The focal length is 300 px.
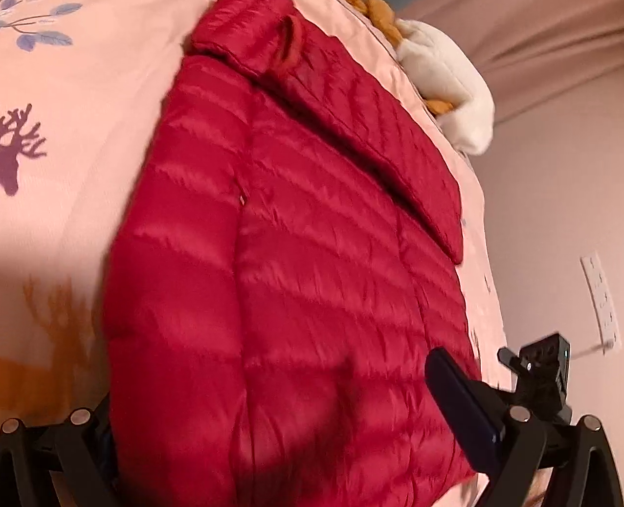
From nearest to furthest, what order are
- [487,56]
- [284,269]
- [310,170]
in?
[284,269]
[310,170]
[487,56]

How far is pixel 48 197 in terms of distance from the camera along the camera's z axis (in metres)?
0.08

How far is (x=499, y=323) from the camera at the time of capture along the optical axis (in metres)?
0.71

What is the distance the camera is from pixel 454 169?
809mm

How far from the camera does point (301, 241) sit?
158 mm

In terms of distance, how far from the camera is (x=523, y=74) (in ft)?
3.54

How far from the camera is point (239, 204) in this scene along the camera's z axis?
14.0 cm

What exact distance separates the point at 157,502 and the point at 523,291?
143.0cm

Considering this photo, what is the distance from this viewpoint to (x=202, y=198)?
124 millimetres

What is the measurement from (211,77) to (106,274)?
0.14 metres

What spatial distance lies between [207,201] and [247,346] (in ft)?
0.21

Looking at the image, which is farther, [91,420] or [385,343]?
[385,343]

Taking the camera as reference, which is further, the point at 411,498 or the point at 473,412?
the point at 411,498

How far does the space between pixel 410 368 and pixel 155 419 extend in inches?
6.12

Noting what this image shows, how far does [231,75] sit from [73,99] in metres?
0.11

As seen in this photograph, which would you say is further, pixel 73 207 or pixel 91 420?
pixel 73 207

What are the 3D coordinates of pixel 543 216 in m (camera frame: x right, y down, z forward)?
(1.092, -0.185, 1.106)

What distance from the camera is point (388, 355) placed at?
0.541ft

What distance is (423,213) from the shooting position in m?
0.31

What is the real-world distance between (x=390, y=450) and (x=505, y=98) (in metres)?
1.79

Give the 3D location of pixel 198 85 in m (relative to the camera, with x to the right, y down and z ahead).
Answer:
(-0.067, -0.103, 0.153)

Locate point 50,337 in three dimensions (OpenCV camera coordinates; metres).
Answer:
(-0.088, 0.027, 0.070)

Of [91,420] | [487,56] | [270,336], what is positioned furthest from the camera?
[487,56]
